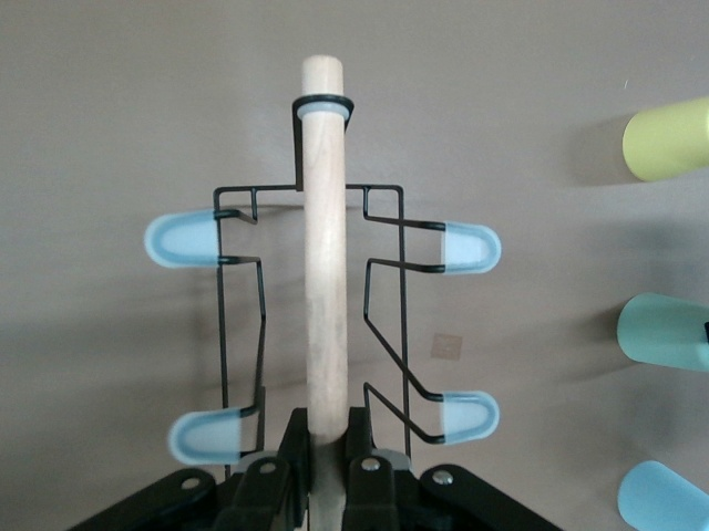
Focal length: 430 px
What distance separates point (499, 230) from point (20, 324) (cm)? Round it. 41 cm
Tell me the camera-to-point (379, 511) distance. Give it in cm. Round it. 9 cm
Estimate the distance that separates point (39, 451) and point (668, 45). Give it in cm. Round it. 70 cm
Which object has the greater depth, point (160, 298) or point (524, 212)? point (524, 212)
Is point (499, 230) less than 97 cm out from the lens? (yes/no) yes
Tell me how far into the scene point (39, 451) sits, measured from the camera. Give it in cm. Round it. 32 cm
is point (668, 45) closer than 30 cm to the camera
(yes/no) no
